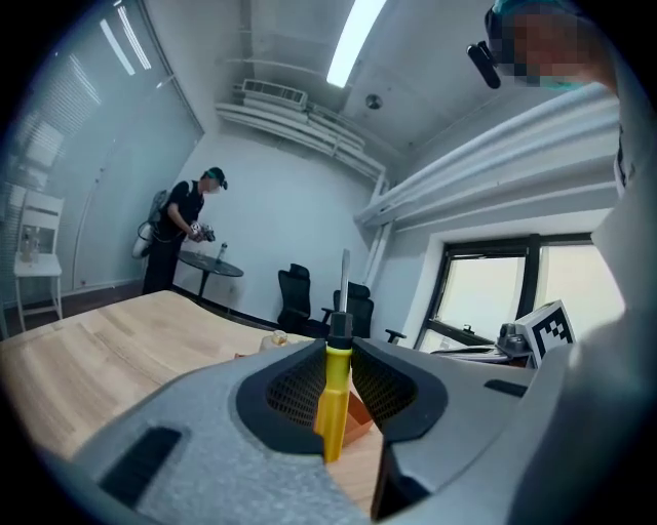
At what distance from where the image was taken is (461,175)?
851mm

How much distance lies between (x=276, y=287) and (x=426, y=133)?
118.10 inches

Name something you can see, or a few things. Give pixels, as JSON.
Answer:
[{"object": "screwdriver", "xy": [333, 396]}]

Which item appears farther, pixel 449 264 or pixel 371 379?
pixel 449 264

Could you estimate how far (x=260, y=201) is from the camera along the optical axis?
6.416 ft

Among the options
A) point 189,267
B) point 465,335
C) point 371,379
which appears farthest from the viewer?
point 189,267

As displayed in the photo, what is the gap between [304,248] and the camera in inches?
84.29

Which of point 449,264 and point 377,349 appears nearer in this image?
point 377,349

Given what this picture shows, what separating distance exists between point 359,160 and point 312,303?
218.6 centimetres

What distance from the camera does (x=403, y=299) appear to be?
5.021 ft

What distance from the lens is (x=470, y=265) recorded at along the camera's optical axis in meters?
1.213

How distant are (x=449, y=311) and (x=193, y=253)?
9.202ft

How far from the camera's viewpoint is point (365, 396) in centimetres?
7.8

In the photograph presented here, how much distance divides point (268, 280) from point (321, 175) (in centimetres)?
174.5

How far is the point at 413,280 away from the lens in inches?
59.24

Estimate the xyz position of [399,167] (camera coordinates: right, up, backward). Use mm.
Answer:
(1135, 1619, -2255)

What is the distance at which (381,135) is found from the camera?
1927 mm

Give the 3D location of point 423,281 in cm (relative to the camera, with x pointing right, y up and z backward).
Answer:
(91.4, -18.3, -142.6)
